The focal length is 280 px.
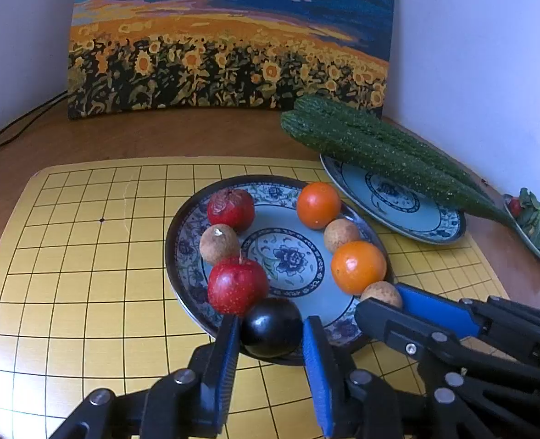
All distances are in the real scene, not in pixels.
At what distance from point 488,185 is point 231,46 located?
52.7 cm

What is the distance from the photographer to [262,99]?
1.217ft

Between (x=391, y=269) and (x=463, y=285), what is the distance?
0.335 feet

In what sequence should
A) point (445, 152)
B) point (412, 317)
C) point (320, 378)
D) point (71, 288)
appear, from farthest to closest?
point (445, 152)
point (71, 288)
point (412, 317)
point (320, 378)

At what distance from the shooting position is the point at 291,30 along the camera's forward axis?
13.25 inches

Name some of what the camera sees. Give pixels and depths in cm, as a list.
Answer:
- sunflower painting (230, 30): 31.0 cm
- dark plum (273, 324): 11.1 cm
- blue-patterned plate (181, 236): 16.7 cm
- yellow grid board (74, 286): 13.5 cm

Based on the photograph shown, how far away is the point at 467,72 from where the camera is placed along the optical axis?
0.37 metres

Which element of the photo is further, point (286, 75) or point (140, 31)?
point (286, 75)

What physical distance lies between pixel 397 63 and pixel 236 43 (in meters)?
0.33

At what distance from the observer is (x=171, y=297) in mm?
148

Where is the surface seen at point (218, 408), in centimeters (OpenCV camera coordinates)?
(-1.5, 5.3, 6.6)

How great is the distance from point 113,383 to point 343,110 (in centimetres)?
30.6

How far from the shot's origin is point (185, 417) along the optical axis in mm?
61

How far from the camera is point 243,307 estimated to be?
128 millimetres

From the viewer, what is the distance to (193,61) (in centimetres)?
31.4

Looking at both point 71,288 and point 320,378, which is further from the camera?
point 71,288

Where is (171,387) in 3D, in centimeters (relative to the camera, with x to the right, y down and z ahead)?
(-2.9, 4.8, 6.7)

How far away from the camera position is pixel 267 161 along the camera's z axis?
0.27 metres
